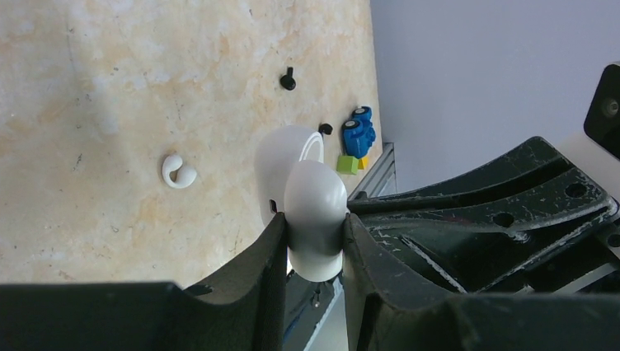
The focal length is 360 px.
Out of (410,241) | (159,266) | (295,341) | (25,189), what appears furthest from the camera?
(295,341)

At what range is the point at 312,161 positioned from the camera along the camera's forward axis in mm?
130

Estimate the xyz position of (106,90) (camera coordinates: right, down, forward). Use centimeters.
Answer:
(-13.3, -5.6, 23.4)

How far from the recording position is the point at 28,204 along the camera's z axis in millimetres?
199

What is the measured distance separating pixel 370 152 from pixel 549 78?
1.126 ft

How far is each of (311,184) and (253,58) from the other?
27.8 centimetres

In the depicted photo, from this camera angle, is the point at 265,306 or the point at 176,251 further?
the point at 176,251

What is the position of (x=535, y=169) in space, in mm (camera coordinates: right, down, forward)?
(111, -3, 172)

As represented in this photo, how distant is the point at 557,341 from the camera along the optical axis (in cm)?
3.0

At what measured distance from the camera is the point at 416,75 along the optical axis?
0.724 metres

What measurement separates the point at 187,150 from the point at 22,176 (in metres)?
0.118

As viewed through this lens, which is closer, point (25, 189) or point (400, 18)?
point (25, 189)

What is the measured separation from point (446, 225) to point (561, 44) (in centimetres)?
61.8

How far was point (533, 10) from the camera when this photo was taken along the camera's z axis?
1.935 ft

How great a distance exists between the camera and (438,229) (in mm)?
163

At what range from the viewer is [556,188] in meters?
0.160

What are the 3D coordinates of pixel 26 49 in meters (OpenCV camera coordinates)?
(-0.154, -0.068, 0.194)

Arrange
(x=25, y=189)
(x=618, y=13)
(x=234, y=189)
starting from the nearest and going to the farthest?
(x=25, y=189) → (x=234, y=189) → (x=618, y=13)

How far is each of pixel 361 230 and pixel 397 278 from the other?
0.137 feet

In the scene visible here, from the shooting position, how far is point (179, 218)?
0.293m

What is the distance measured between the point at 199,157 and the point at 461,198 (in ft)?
0.717

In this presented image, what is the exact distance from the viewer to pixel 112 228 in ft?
0.797

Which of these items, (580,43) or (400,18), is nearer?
(580,43)
